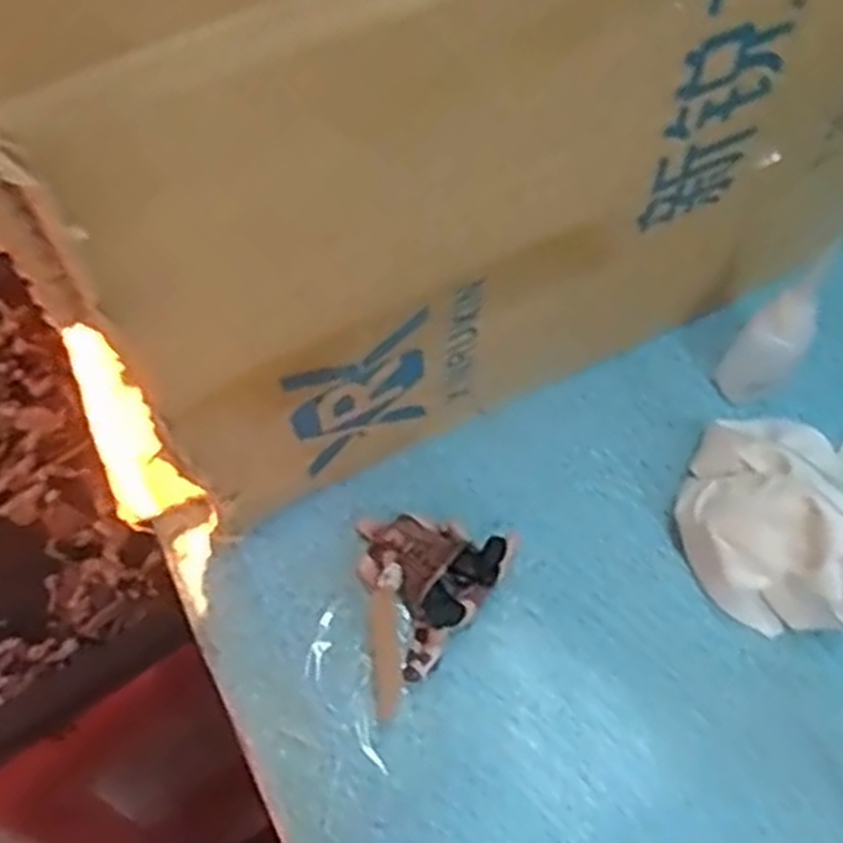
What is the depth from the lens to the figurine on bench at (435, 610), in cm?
33.8
